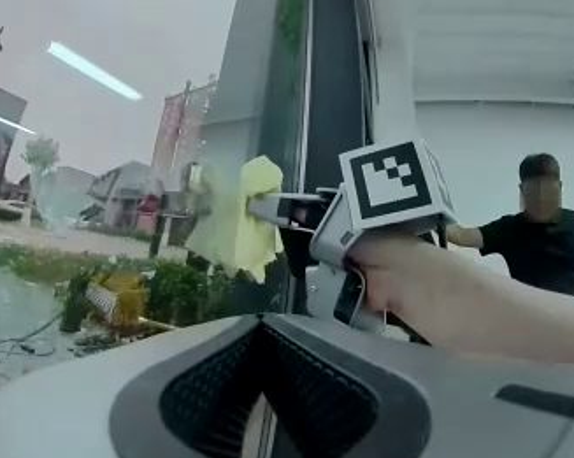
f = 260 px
Q1. Where along the depth axis is the point at 488,179, counting from the camera?
A1. 216.3 cm

Q2. Point to the cloth.
A2. 253,246

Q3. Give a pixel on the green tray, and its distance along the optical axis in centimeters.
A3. not in this picture

Q4. I'd like the distance from the camera to the point at 411,111.
A4. 141.9 cm

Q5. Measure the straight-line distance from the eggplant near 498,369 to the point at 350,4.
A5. no eggplant in view

